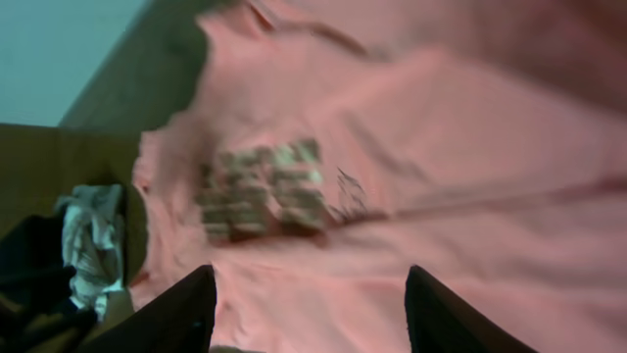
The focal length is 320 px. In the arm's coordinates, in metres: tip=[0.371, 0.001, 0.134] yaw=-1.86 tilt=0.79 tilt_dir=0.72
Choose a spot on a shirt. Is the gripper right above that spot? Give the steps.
Shirt: pixel (470, 196)
Going straight down, the gripper lands at: (454, 224)
Error right in the image ≈ 0.009 m
Error up in the image ≈ 0.018 m
Image right, in the arm's axes = (cos(yaw), sin(yaw)) = (cos(-1.86), sin(-1.86)) = (-0.285, -0.958)
Image up, in the arm's axes = (-sin(yaw), cos(yaw)) = (0.958, -0.285)
Move = error right · image right + error up · image up = 0.009 · (-0.285, -0.958) + 0.018 · (0.958, -0.285) = (0.015, -0.014) m
Target = tip + move = (0.371, 0.001) + (0.015, -0.014) = (0.386, -0.013) m
Distance to move = √(0.015² + (-0.014)²) = 0.021 m
Lined up (within 0.02 m)? 0.021 ≥ 0.02, so no
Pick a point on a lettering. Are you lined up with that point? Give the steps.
Lettering: pixel (261, 186)
Going straight down, the gripper lands at: (454, 224)
Error right in the image ≈ -0.188 m
Error up in the image ≈ 0.013 m
Image right, in the arm's axes = (cos(yaw), sin(yaw)) = (cos(-1.86), sin(-1.86)) = (-0.285, -0.958)
Image up, in the arm's axes = (-sin(yaw), cos(yaw)) = (0.958, -0.285)
Move = error right · image right + error up · image up = -0.188 · (-0.285, -0.958) + 0.013 · (0.958, -0.285) = (0.066, 0.176) m
Target = tip + move = (0.371, 0.001) + (0.066, 0.176) = (0.437, 0.177) m
Distance to move = √(0.066² + 0.176²) = 0.188 m
Lined up (within 0.02 m)? 0.188 ≥ 0.02, so no
